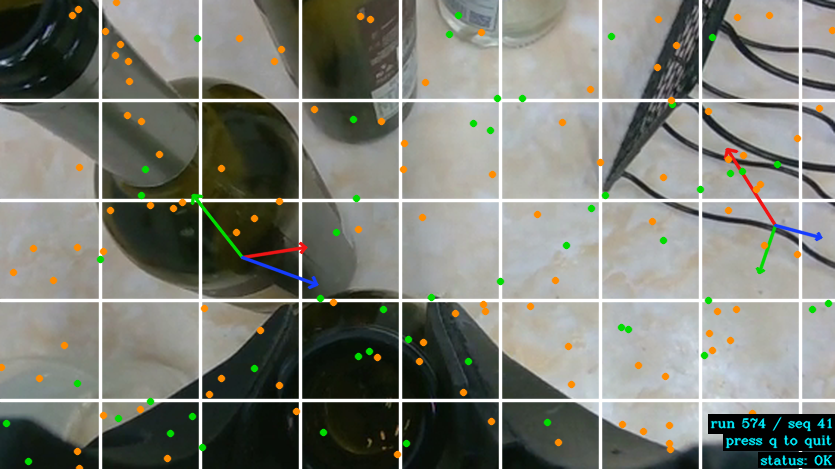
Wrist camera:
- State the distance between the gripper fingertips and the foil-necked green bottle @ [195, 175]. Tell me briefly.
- About 7.4 cm.
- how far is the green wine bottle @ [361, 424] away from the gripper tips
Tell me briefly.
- roughly 3.7 cm
